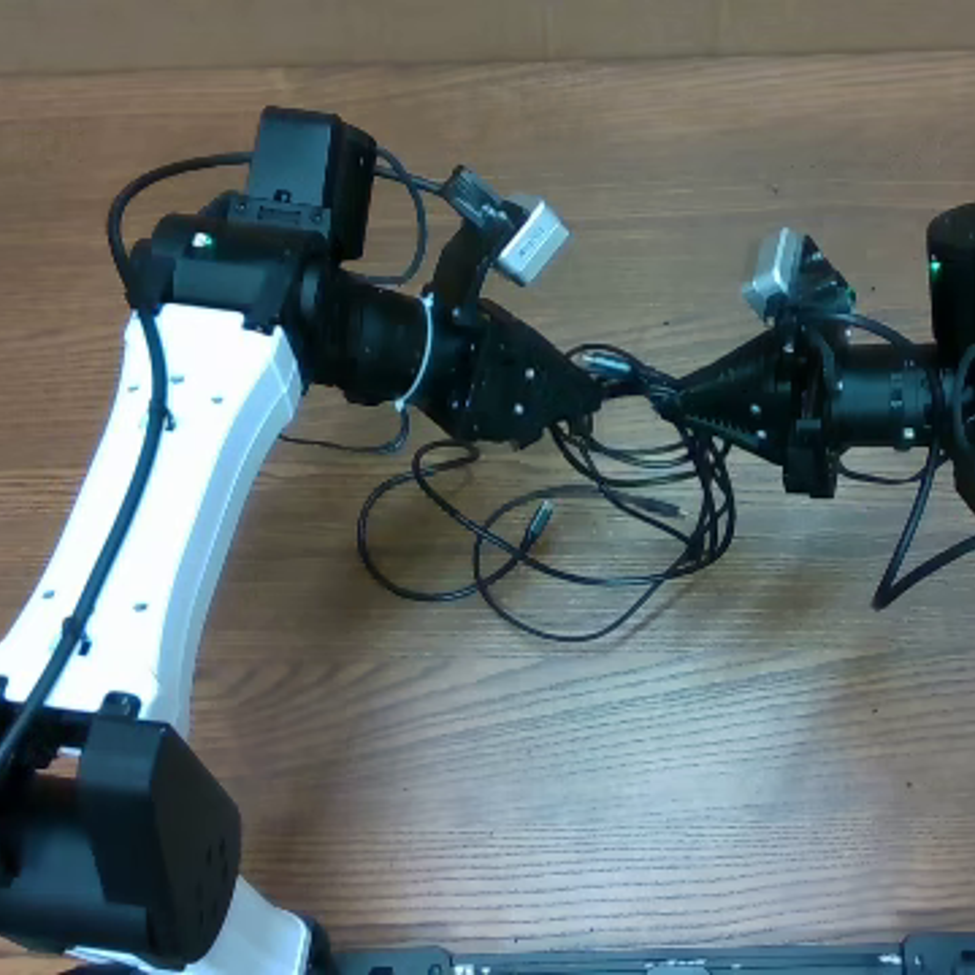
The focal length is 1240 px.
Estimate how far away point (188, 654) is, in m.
0.471
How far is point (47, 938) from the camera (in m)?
0.457
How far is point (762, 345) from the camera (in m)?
0.686
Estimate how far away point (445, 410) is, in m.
0.653
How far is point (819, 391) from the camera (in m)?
0.653
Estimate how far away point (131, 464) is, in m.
0.472
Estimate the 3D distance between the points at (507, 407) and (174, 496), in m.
0.232
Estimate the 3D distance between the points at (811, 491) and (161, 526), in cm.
35.3
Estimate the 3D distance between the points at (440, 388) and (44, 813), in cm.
28.4
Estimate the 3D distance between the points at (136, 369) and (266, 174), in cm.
14.2
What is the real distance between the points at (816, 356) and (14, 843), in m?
0.441
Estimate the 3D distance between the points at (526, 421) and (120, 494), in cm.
25.8
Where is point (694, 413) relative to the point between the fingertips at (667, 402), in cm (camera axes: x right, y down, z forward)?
1.5, 0.7, -0.6
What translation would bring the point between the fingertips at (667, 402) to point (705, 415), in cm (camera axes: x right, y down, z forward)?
2.2, 0.8, -0.6
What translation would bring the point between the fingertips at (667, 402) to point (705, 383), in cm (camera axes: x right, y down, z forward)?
2.1, -1.0, -1.6
